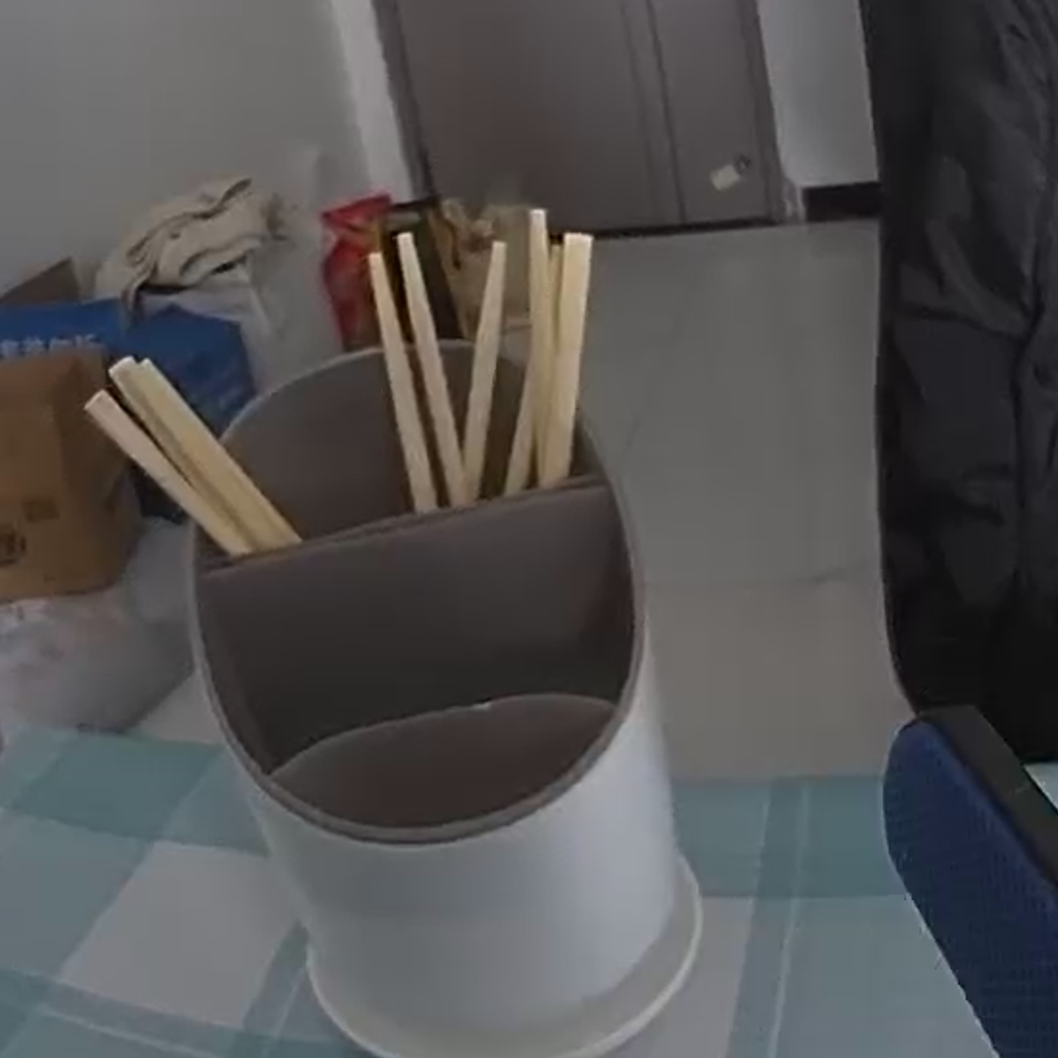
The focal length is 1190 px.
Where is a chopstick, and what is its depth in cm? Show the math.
Pixel: (168, 414)
Opposite edges: (122, 362), (280, 548)
Apparent size = √((280 − 122)² + (548 − 362)²) = 244 px
Real size ≈ 6.4 cm
Depth = focal length × real size ÷ apparent size = 1190 × 6.4 ÷ 244 = 31.2 cm
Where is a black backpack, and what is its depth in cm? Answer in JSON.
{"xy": [1055, 276], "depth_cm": 39.7}
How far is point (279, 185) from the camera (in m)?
2.343
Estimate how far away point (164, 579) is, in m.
1.289
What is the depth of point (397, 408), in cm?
32.4
